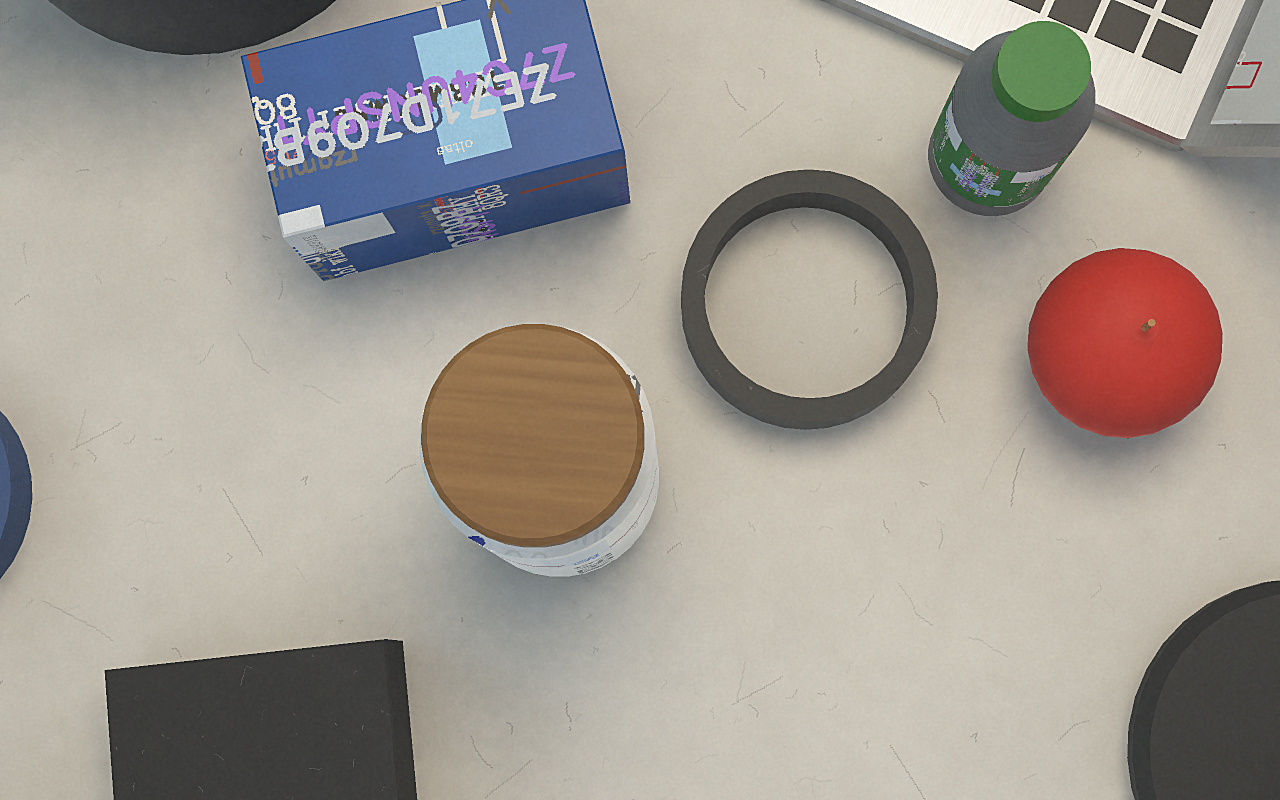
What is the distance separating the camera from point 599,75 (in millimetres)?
669

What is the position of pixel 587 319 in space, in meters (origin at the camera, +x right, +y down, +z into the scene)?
(-0.020, -0.030, 0.736)

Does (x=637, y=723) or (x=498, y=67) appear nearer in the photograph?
(x=498, y=67)

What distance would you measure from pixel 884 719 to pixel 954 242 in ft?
0.589

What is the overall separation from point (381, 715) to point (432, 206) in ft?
0.577

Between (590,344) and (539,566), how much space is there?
0.093 meters

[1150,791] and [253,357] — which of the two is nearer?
[1150,791]

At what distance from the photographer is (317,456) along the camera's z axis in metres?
0.731

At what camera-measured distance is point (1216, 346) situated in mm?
679

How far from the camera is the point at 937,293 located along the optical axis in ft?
2.329

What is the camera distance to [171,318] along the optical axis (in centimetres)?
73.9

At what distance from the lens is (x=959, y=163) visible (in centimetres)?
69.5

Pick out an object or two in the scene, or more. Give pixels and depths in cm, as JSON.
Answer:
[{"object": "bottle", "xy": [1012, 118], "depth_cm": 64.5}]

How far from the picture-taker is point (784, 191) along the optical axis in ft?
2.349

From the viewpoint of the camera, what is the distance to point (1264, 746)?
691 mm

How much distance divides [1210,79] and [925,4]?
109 millimetres

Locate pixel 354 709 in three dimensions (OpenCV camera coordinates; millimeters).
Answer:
(-98, 106, 674)

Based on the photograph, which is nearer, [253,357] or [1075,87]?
[1075,87]
